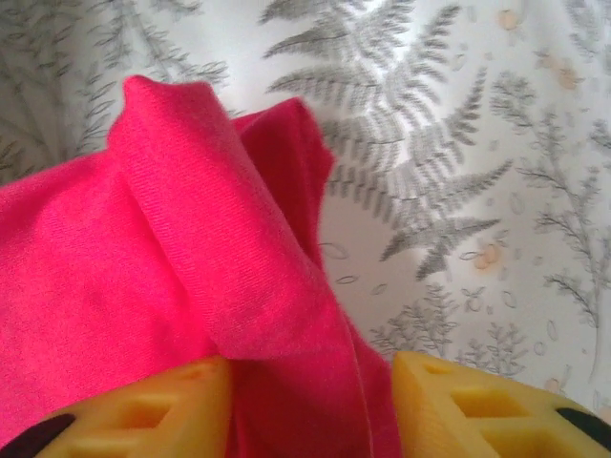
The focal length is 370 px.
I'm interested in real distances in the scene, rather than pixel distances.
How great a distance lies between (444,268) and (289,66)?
0.107 m

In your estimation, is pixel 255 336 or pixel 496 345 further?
pixel 496 345

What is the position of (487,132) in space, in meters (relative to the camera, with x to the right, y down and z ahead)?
(0.081, -0.043, 0.166)

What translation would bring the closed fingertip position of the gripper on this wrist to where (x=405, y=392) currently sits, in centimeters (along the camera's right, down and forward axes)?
(2.1, 0.2, -0.9)

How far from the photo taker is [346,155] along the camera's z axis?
0.491 ft

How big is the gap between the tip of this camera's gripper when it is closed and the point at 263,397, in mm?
17

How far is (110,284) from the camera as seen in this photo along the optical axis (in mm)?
100

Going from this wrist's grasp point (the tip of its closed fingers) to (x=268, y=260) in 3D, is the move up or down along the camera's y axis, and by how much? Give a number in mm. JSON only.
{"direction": "up", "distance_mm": 28}

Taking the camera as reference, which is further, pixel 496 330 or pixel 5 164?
pixel 496 330

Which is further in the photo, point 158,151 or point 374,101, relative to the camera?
point 374,101

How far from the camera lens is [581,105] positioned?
18.0 cm

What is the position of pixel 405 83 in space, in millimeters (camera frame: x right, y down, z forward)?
(40, -61, 155)

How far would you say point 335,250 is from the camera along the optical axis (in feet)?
0.495

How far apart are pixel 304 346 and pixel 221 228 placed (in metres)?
0.036

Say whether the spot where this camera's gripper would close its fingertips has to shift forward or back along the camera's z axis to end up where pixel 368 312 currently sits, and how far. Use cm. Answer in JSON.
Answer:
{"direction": "forward", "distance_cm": 6.3}

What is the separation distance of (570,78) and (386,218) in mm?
117

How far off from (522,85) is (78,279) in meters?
0.193

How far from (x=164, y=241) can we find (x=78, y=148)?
65 mm

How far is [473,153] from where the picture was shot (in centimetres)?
16.5

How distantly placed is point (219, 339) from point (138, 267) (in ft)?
0.100

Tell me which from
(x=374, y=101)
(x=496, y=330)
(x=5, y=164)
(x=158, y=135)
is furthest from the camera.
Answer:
(x=496, y=330)

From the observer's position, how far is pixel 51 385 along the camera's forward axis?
0.101m

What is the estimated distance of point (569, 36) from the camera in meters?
0.176

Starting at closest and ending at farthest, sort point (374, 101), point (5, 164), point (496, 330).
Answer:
point (5, 164), point (374, 101), point (496, 330)

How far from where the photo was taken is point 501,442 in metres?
0.058

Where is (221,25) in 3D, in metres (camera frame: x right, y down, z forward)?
(-0.032, -0.074, 0.135)

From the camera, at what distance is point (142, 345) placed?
100 mm
